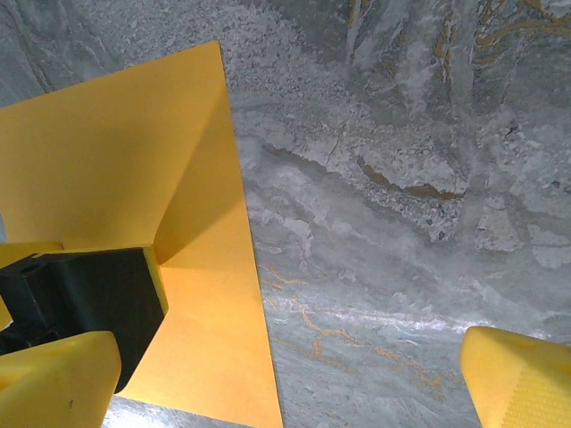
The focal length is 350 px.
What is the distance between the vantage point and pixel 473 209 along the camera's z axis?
0.407 ft

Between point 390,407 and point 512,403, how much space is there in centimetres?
9.3

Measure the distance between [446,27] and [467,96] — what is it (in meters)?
0.024

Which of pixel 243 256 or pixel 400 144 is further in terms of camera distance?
pixel 243 256

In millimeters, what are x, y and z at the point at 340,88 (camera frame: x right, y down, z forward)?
(20, -48, 132)

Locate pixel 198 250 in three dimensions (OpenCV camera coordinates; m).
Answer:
(-0.045, 0.018, 0.178)

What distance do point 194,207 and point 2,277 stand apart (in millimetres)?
79

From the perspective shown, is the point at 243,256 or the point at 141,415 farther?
the point at 141,415

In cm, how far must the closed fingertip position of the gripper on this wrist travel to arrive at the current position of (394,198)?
7.1

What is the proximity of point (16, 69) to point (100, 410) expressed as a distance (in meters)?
0.207

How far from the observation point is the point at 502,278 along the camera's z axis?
12.5 centimetres

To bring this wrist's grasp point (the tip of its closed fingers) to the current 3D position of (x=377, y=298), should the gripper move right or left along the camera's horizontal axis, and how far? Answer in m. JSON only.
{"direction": "right", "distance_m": 0.037}

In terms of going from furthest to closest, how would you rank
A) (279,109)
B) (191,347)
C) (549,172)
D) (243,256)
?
(191,347)
(243,256)
(279,109)
(549,172)

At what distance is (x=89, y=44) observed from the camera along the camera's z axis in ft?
0.574

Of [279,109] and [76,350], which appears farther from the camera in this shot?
[279,109]

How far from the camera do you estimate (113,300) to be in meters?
0.135

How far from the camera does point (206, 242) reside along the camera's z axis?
17.5 cm

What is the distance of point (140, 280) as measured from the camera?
0.150 meters

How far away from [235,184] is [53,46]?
0.426 feet

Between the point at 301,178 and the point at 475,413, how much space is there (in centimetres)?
12.0

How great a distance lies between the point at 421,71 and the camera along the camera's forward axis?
120 mm

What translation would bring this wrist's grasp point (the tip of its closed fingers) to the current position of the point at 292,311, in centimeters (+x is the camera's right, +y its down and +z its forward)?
(0.2, 1.0, 7.1)

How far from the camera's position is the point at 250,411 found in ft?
0.624

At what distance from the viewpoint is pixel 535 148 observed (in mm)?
113

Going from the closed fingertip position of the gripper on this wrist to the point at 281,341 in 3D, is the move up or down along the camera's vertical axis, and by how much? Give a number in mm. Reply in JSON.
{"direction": "down", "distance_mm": 27}

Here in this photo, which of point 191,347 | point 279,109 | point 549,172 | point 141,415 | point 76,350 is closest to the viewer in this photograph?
point 76,350

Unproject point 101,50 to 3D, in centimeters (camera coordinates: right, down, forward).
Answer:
(-9.3, -8.2, 17.3)
